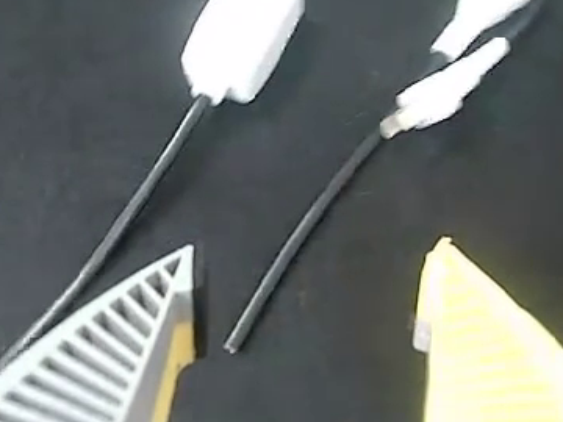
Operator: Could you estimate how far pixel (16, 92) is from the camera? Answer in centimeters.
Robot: 25.4cm
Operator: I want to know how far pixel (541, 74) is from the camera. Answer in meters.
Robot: 0.241m
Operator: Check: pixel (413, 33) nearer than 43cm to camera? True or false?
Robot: True
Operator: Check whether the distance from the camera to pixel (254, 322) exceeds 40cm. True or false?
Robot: False
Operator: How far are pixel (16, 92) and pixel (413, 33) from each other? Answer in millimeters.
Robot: 145mm
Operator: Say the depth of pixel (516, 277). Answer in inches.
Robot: 8.7in
